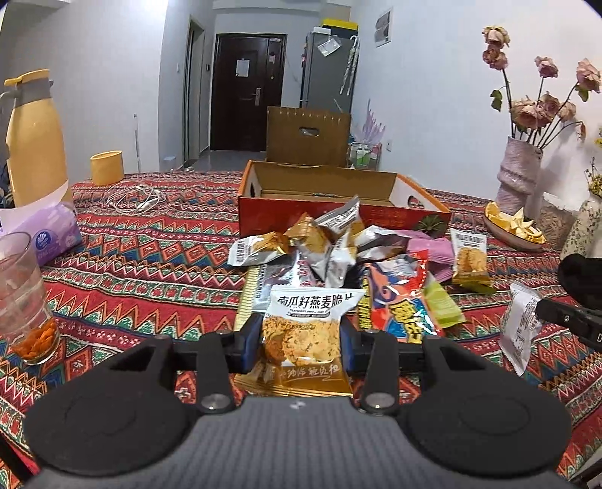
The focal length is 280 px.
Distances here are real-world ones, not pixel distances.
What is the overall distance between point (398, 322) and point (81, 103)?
134.05 inches

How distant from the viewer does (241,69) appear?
153.40 inches

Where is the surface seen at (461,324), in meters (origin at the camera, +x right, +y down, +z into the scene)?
(0.191, 0.086, 0.283)

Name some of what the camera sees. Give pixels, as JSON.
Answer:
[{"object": "white-and-gold oat crisp packet", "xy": [301, 331]}]

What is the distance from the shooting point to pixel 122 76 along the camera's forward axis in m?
1.974

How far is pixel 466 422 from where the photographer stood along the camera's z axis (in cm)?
4.4

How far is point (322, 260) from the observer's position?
0.325 meters

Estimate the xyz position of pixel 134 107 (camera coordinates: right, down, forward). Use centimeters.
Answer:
(-162.5, -141.5, 217.6)

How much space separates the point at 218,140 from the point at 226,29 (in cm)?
201.6

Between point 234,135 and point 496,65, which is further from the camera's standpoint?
point 234,135

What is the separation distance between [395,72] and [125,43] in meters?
2.526

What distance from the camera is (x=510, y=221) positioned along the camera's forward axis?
0.515 metres

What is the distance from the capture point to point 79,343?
203mm

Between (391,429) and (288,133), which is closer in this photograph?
(391,429)

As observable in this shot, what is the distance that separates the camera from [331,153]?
4.181 ft

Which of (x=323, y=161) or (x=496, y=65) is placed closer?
(x=496, y=65)

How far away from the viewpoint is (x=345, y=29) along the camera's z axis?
242.6 centimetres

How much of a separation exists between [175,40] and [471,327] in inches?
133.83
